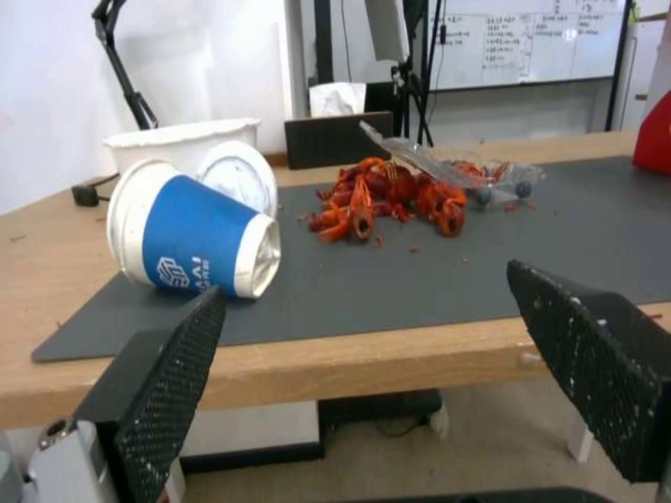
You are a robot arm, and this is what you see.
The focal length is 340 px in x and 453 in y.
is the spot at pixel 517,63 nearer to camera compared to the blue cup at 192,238 no
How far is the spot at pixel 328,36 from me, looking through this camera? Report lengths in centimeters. 90cm
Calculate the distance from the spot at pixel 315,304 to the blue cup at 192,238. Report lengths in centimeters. 11cm
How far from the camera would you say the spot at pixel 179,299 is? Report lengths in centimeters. 30cm
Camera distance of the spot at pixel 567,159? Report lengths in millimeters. 636mm
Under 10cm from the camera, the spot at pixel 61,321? no
